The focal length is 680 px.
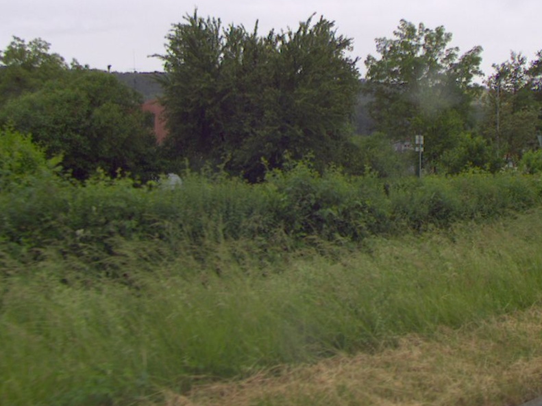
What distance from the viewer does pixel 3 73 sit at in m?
63.2

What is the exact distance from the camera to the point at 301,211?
27.0 feet

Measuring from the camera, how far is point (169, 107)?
2509cm

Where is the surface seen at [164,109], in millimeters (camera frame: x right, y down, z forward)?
(-4279, -3585, 26913)

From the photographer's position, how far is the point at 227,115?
25.9 metres

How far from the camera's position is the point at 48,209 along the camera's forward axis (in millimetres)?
6198

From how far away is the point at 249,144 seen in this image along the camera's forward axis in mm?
23418

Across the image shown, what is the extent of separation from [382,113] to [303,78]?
52.3 m

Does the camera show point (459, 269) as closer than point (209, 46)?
Yes

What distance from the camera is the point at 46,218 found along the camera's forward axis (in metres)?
6.06

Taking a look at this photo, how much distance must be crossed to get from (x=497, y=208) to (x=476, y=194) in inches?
18.5

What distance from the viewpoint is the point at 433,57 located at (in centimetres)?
6206

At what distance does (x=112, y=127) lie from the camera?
928 inches

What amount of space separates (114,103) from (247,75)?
5511 mm

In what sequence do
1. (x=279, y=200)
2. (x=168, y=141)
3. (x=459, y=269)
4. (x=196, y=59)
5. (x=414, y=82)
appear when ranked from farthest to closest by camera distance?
(x=414, y=82), (x=168, y=141), (x=196, y=59), (x=279, y=200), (x=459, y=269)

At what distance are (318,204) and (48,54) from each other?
224ft

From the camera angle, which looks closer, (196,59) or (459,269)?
(459,269)

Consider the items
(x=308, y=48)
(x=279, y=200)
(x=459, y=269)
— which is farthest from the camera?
(x=308, y=48)

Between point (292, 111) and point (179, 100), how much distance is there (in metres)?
4.22

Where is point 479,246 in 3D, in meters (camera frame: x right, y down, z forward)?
(2.32, 0.47, 7.74)

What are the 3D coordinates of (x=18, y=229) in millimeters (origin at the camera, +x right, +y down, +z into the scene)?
(-2278, 230, 6060)

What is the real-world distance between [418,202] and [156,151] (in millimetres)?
16779

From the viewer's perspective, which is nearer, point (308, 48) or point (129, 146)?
point (129, 146)
